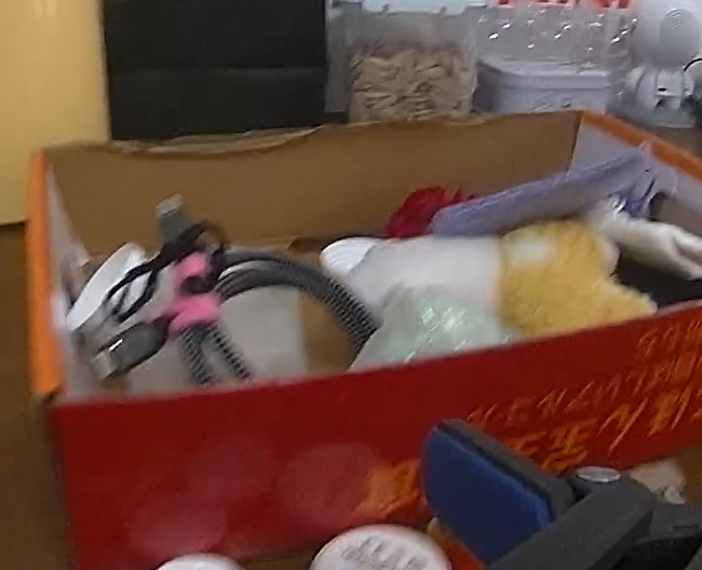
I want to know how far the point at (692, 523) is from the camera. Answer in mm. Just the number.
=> 94
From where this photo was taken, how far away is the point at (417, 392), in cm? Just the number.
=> 22.5
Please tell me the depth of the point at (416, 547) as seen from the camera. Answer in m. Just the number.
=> 0.239
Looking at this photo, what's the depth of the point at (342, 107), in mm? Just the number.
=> 677
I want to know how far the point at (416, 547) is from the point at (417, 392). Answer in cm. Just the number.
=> 5.2
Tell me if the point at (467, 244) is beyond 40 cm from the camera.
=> no
